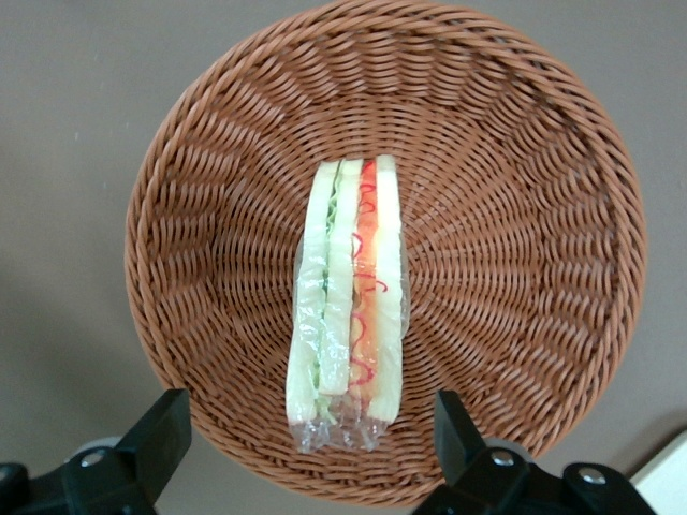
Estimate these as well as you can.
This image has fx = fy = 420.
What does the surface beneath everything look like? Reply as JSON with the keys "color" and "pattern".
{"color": "grey", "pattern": "plain"}
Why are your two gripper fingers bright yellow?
They're black, not yellow.
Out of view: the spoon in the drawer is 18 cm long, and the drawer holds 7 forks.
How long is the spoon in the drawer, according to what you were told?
The spoon in the drawer is 18 cm long.
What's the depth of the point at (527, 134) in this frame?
239 millimetres
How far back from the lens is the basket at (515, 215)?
263 millimetres
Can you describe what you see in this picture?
A wrapped sandwich with white bread and red and green parts in its filling lies in a round brown wicker basket, with my two black gripper fingers at the bottom edge.
